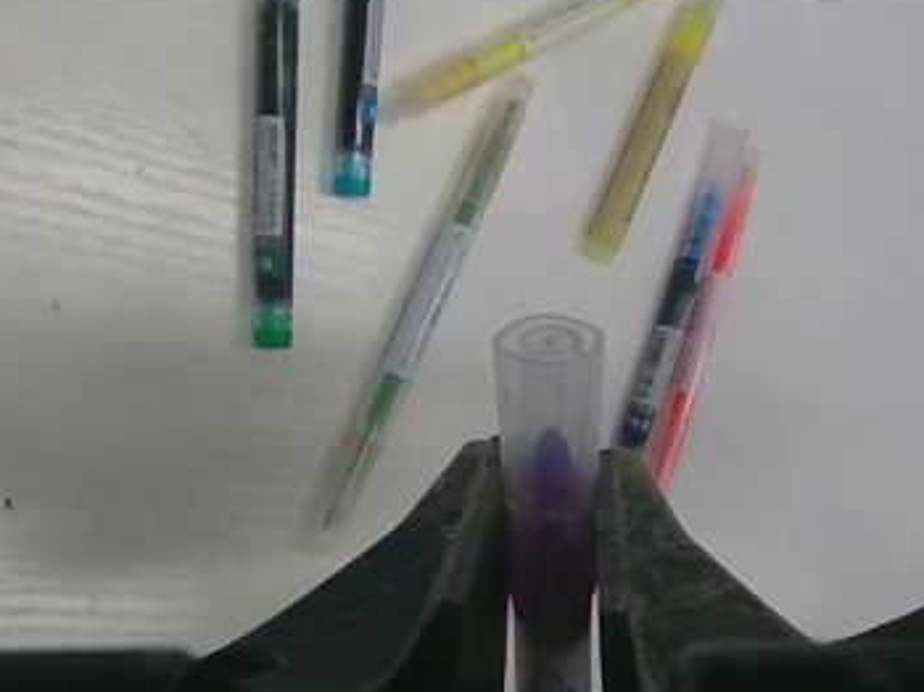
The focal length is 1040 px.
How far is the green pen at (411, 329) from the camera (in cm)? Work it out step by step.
Actual size ≈ 15.0 cm
Opposite edges: (317, 538), (525, 81)
Size in the image = √((525 − 317)² + (538 − 81)²) = 502 px
Distance = focal length × actual size / size in the image = 1040 × 15.0 / 502 = 31.1 cm
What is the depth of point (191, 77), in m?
0.246
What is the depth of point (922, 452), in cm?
54.6
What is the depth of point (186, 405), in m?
0.254
